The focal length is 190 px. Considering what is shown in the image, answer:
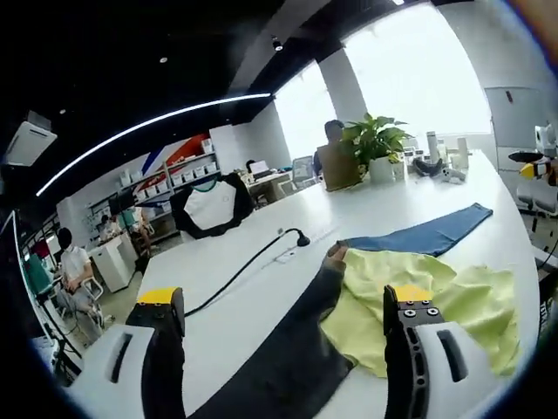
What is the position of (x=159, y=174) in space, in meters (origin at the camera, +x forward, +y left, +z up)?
(3.955, 3.337, 0.881)

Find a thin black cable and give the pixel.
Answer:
[248,264]

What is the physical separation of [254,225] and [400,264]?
62.6cm

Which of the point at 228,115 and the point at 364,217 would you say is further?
the point at 228,115

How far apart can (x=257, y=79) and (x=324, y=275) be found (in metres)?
4.071

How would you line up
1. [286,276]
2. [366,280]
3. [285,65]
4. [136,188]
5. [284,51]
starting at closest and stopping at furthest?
[366,280] → [286,276] → [284,51] → [285,65] → [136,188]

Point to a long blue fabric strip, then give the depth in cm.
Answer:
(432,234), 31.7 cm

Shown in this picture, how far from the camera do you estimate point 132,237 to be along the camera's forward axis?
270.9cm

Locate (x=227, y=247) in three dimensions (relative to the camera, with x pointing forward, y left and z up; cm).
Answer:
(62.5, 20.8, -14.4)

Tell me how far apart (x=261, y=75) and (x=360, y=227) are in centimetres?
380.4

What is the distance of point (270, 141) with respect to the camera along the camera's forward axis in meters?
4.776

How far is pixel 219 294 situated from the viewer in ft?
1.187

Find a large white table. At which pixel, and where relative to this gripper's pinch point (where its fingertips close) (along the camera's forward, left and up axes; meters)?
[261,297], offset (0.203, 0.044, -0.126)

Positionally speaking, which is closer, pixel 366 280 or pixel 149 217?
pixel 366 280

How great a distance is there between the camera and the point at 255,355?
0.635ft

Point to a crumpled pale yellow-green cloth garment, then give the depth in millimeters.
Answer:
(368,301), 228 millimeters

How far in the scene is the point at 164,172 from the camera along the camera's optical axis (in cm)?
398.7

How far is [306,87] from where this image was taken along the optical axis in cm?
301.9

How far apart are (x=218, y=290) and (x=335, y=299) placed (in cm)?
27.4

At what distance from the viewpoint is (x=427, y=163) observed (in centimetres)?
73.8

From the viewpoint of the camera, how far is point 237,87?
3.123m
